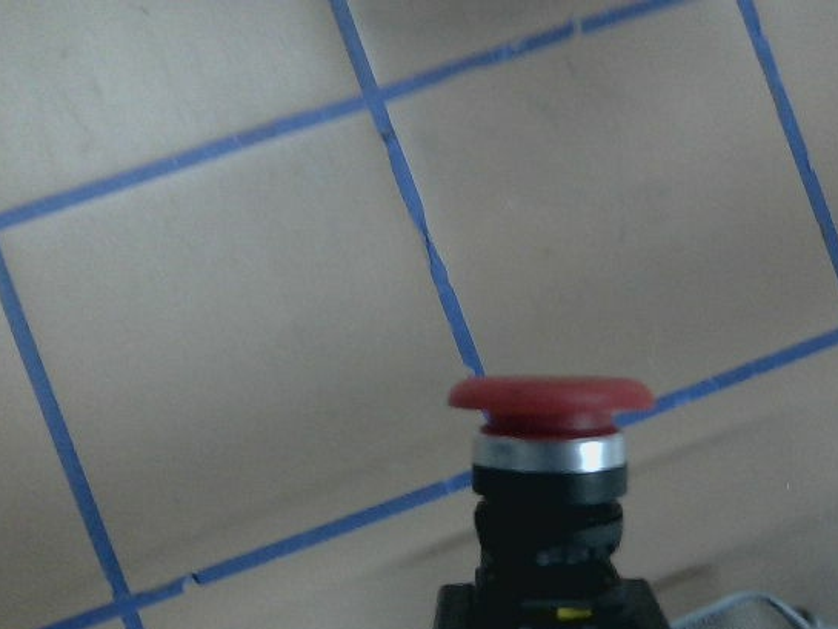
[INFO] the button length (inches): 1.5
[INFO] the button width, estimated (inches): 0.5
